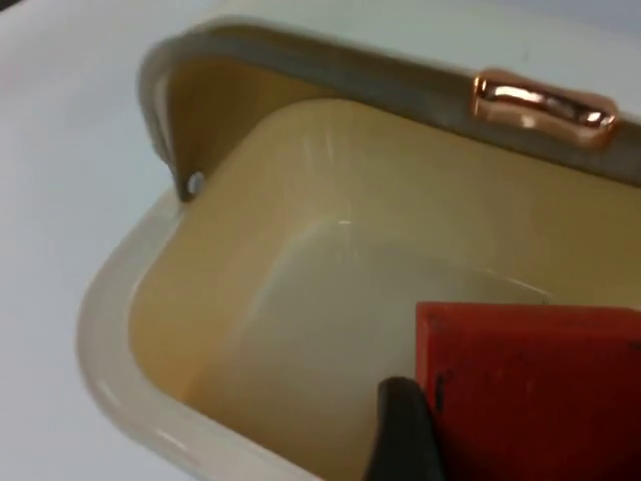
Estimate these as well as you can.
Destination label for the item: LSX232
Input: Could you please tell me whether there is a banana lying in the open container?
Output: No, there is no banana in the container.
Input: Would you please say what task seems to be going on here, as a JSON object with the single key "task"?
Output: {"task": "moving a red object over or into an open container"}
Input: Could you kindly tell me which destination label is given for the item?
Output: The destination label given for the item is LSX232.
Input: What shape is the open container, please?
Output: A rectangle with rounded corners
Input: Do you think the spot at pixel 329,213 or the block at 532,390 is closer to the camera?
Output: block at 532,390
